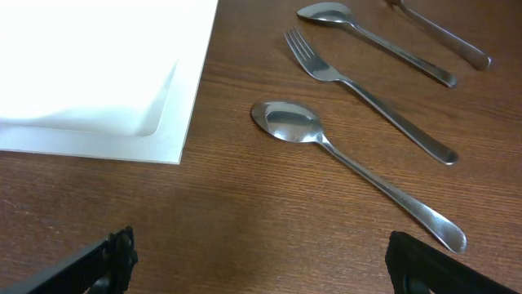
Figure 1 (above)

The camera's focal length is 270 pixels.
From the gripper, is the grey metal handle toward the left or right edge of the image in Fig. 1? Right.
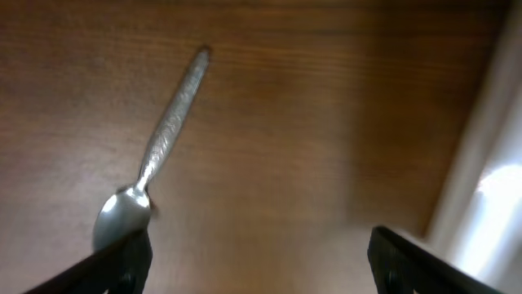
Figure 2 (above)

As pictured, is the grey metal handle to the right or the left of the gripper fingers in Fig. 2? Left.
